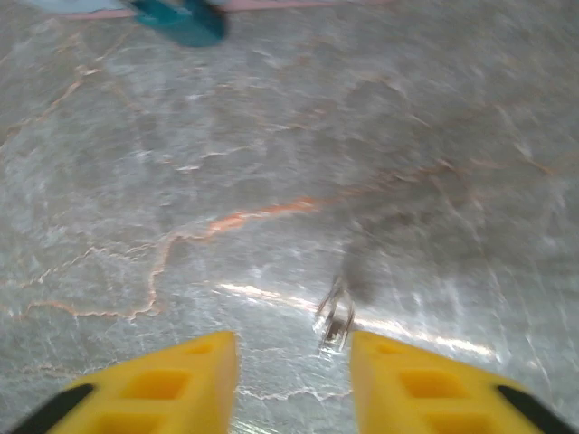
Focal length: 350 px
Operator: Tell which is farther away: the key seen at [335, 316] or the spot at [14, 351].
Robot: The spot at [14, 351].
